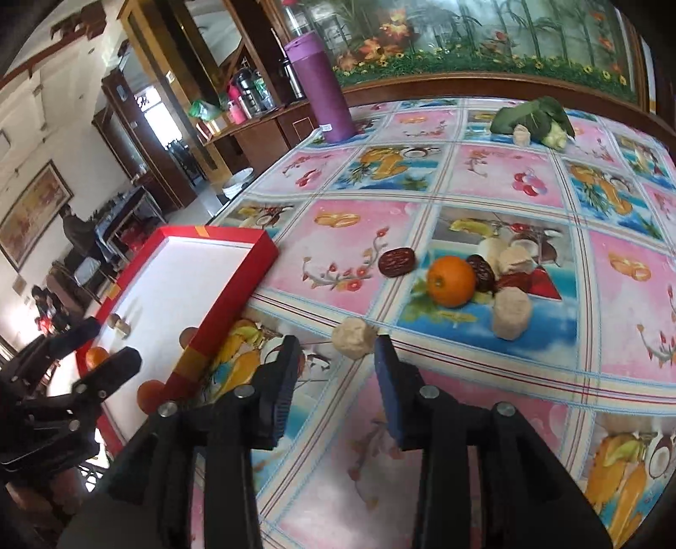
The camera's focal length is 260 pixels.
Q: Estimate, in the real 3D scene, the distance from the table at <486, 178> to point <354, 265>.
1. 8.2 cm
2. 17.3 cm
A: 2.
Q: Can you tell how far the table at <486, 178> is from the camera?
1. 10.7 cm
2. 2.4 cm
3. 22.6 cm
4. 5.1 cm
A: 3.
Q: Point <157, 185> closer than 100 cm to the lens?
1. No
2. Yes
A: 1.
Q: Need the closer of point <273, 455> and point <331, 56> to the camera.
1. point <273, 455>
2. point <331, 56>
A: 1.
